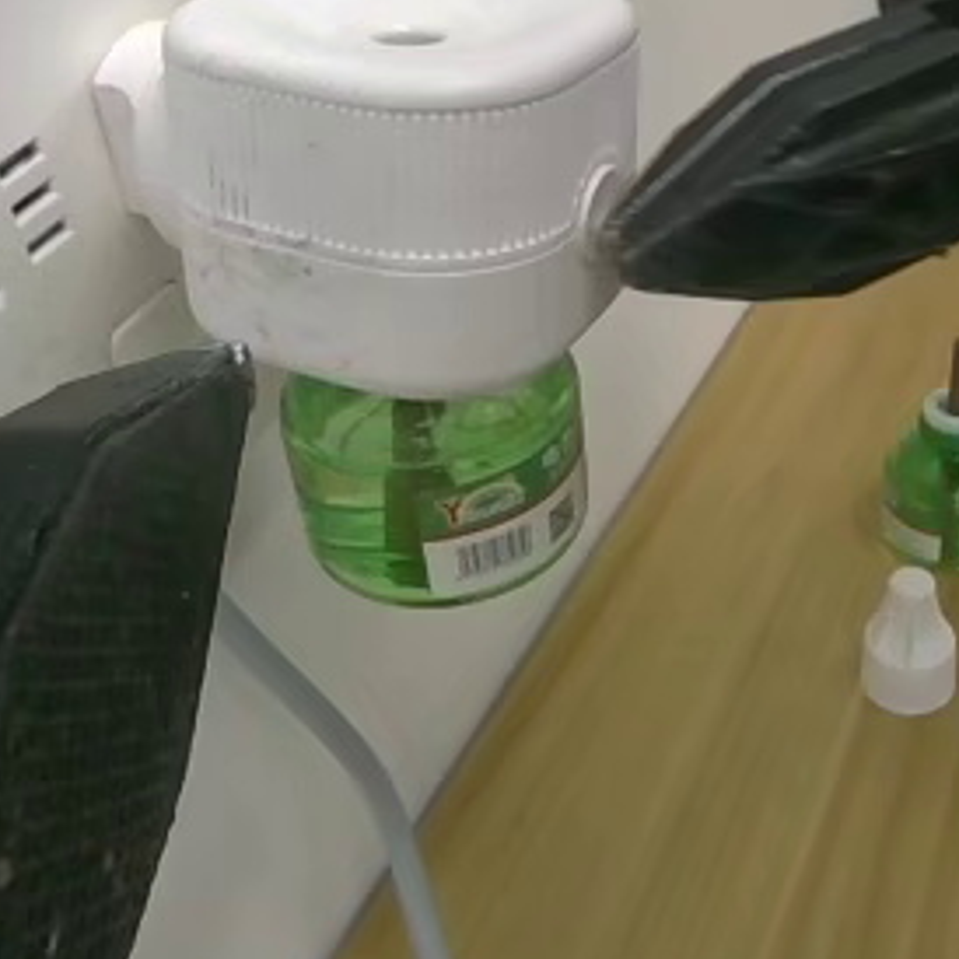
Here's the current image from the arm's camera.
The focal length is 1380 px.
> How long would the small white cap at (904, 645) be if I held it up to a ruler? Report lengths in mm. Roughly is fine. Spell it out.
Forty-two millimetres
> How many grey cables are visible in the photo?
One cable
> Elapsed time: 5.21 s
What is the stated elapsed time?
5.21 s
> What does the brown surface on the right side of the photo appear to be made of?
It appears to be made of wood or a wood-effect material.
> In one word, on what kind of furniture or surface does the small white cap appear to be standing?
Tabletop
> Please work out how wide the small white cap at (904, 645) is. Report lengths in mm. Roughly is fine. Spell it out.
Twenty-four millimetres
